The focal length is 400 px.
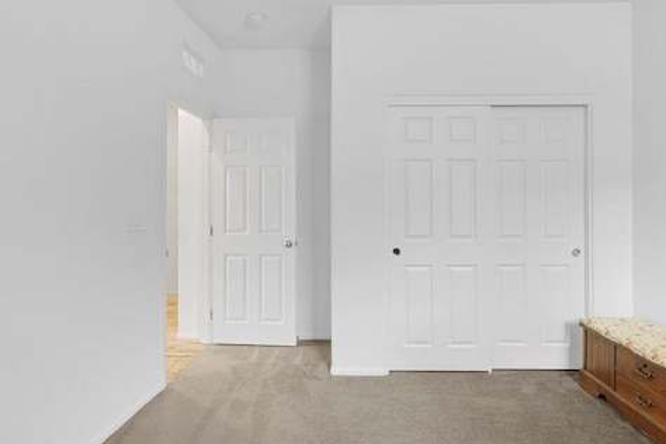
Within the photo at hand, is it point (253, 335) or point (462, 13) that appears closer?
point (462, 13)

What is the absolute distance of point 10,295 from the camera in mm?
1629

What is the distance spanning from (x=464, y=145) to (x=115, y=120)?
2.33 m

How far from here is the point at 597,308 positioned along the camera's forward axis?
2.92 meters

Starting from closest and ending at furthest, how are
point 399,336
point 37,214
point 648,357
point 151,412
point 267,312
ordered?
point 37,214 → point 648,357 → point 151,412 → point 399,336 → point 267,312

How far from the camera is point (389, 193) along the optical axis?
2.99 metres

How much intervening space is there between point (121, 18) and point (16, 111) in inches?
37.9

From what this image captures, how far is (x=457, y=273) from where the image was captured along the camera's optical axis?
300cm

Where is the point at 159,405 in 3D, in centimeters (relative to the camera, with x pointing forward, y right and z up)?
(263, -109, -115)

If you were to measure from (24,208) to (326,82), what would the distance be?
107 inches

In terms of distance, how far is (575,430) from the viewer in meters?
2.23

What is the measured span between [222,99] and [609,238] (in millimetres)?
3515

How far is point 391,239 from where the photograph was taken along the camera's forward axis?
3018 mm

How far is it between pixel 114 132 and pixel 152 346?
1385 mm

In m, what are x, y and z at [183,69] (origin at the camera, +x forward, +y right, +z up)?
(3.04, -1.16, 1.19)

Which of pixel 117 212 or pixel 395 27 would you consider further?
pixel 395 27

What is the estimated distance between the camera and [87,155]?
6.67 feet

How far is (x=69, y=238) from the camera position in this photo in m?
1.92

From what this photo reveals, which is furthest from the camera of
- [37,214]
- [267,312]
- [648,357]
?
[267,312]

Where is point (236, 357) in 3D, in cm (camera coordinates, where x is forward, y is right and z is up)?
(340, -79, -112)

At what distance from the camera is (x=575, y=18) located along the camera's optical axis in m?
2.81

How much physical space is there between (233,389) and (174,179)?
4.09 metres

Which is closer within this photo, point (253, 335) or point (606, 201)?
point (606, 201)
